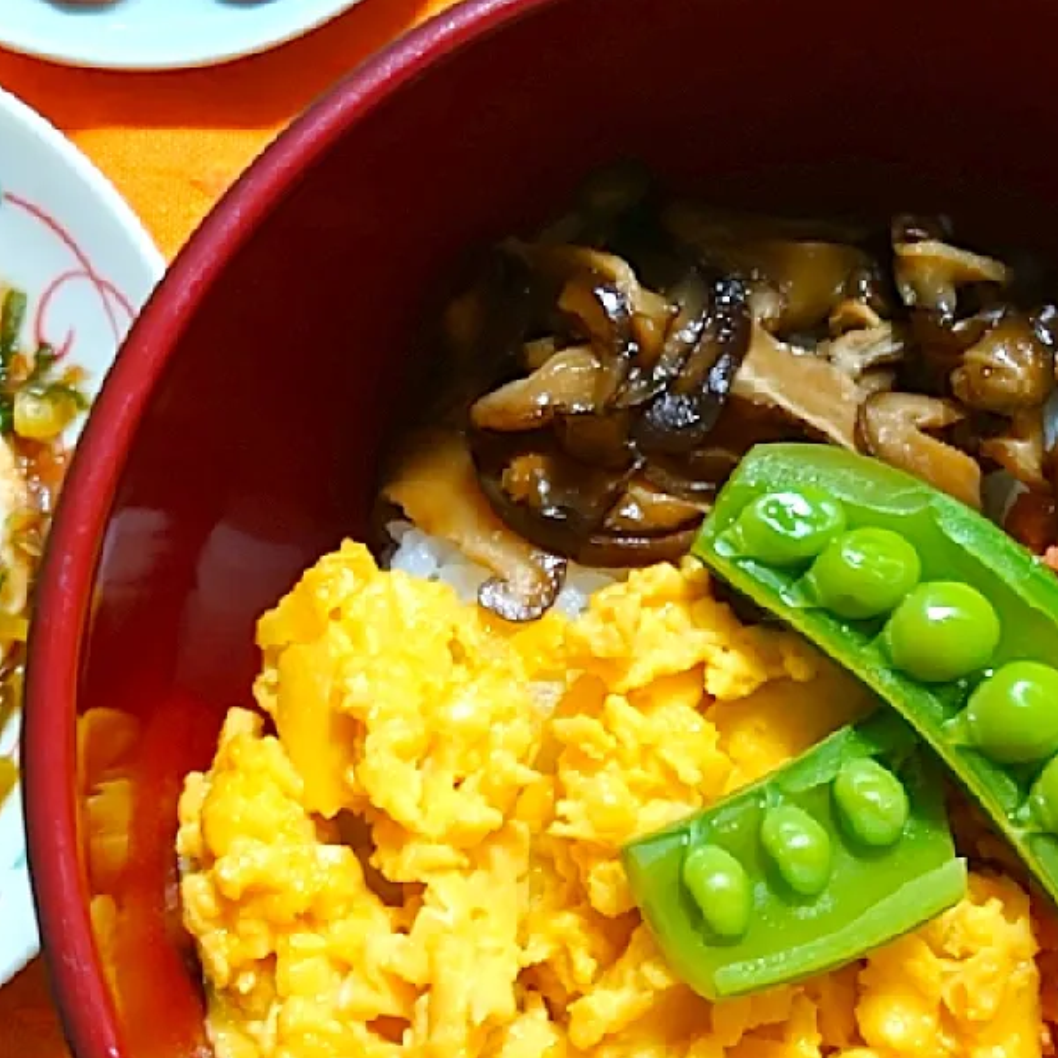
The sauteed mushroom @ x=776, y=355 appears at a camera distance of 34.5 cm.
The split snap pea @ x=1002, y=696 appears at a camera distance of 31.2 cm.
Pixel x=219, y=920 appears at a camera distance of 31.8 cm.
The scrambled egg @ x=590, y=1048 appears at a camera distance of 31.6 cm.
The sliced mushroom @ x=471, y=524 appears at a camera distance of 35.3 cm.
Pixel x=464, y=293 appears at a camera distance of 35.3 cm.
